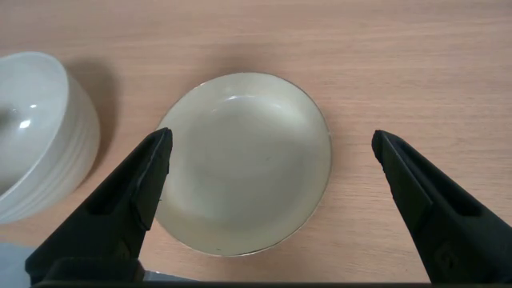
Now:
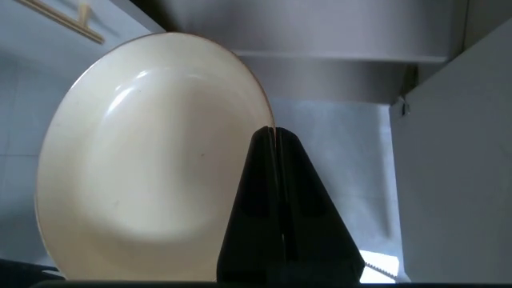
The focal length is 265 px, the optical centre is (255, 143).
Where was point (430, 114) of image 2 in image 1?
out of view
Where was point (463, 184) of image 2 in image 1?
out of view
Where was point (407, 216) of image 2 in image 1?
out of view
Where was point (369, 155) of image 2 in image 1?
out of view
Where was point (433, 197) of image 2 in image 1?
out of view
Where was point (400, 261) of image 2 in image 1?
out of view
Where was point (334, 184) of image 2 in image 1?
out of view
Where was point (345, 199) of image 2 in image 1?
out of view
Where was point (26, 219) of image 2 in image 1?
out of view
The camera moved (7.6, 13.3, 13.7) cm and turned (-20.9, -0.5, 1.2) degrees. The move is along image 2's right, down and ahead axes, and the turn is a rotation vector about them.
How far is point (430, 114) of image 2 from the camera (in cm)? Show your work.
Match in image 1: out of view, so can't triangulate
Depth by eye ~ 42.7 cm
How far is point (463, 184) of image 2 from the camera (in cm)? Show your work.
Match in image 1: out of view, so can't triangulate
Depth by eye ~ 34.2 cm
